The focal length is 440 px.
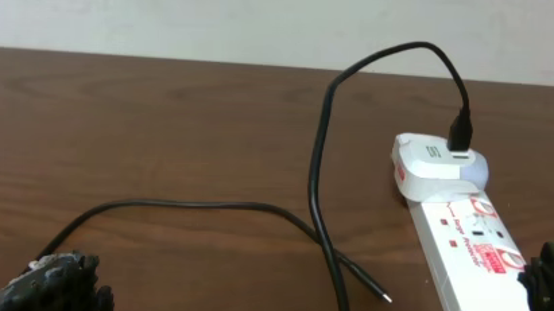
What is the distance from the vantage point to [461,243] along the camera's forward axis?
0.300 meters

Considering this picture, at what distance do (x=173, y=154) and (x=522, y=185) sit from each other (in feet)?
1.073

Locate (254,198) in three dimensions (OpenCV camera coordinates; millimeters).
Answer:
(-18, 35, 367)

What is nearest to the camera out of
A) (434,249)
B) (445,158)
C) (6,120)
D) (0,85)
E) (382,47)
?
(434,249)

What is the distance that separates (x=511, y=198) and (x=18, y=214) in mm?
404

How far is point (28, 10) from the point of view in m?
0.572

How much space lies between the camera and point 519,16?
555 mm

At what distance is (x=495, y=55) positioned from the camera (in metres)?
0.586

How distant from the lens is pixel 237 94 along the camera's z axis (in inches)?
20.39

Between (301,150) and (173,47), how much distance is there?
10.63 inches

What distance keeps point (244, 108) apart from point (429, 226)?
0.822 feet

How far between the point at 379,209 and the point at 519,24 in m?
0.384

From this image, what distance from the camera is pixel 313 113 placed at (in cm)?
48.9

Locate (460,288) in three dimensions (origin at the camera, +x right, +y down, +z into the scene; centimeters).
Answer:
(11.4, 8.3, 26.9)

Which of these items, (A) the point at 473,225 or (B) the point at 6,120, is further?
(B) the point at 6,120

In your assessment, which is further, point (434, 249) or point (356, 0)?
point (356, 0)

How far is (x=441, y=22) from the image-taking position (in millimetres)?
563

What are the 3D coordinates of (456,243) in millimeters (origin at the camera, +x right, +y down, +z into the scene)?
(125, 61, 301)

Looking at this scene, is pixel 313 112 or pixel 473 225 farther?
pixel 313 112

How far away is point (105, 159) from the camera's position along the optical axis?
0.402m

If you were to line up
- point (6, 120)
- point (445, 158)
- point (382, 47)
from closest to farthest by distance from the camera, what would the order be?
point (445, 158)
point (6, 120)
point (382, 47)

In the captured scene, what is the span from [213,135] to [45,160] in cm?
15.1

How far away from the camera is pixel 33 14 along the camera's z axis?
57.5 centimetres
